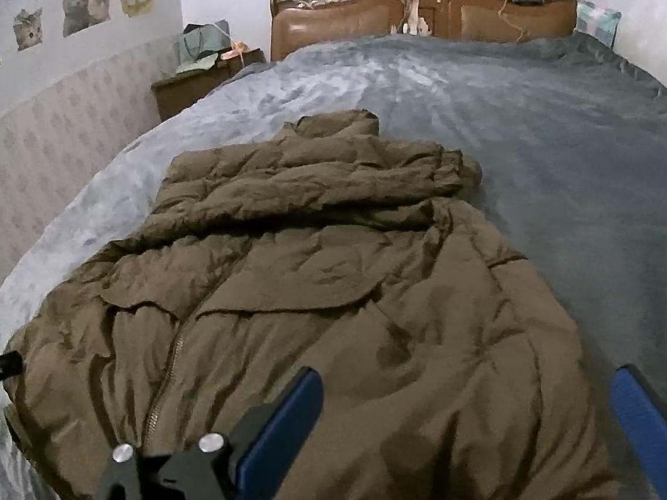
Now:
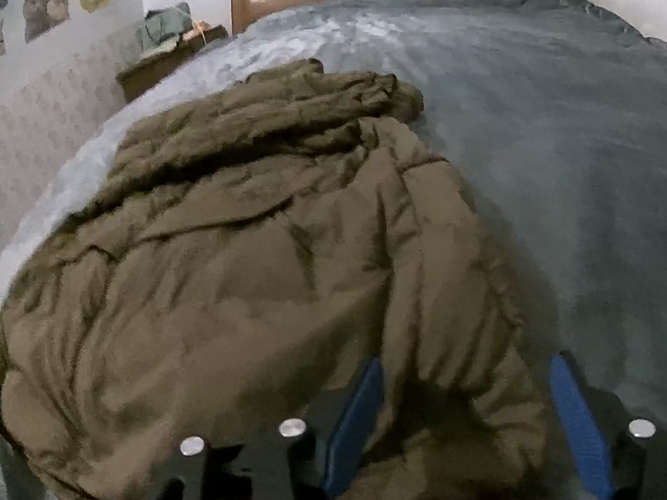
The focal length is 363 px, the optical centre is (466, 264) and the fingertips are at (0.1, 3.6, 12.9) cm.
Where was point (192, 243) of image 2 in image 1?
[280, 328]
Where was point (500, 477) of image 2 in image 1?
out of view
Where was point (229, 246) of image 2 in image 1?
[323, 338]
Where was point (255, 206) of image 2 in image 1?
[342, 291]
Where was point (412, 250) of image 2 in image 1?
[517, 345]
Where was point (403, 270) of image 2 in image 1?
[507, 362]
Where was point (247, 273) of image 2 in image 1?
[349, 372]
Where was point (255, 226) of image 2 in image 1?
[347, 316]
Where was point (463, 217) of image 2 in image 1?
[565, 321]
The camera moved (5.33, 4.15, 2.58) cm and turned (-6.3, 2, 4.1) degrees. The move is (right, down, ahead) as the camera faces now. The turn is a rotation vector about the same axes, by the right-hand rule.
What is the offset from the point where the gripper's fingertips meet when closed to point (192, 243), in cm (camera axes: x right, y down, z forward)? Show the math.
Same point in image 1: (280, 328)
Lens distortion: too large to triangulate
Depth ≈ 19.2 cm
Right of the camera ≈ -18.3 cm
Down from the camera ≈ -1.4 cm
From the fingertips = (right, down, depth) − fingertips = (-18.3, -1.4, 19.2) − (0.1, 3.6, 12.9) = (-18.4, -5.0, 6.3) cm
Would closing now pinch that exact spot? no
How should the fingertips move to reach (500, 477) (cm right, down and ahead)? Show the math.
Same point in image 1: out of view, so can't triangulate
Depth ≈ 13.9 cm
Right of the camera ≈ 1.5 cm
Down from the camera ≈ 9.3 cm
From the fingertips = (right, down, depth) − fingertips = (1.5, 9.3, 13.9) − (0.1, 3.6, 12.9) = (1.4, 5.7, 1.0) cm
Would closing now pinch that exact spot? no
